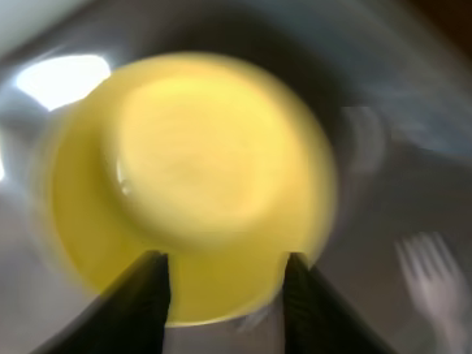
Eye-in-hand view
- What's the range from the camera to the white fork?
a) 12.1 centimetres
b) 2.8 centimetres
c) 5.8 centimetres
d) 25.3 centimetres
- d)
- Width of the yellow bowl greater than 32 centimetres?
a) No
b) Yes
- a)
- Could you estimate how far the yellow bowl is from the camera?
a) 14.6 centimetres
b) 21.3 centimetres
- b)
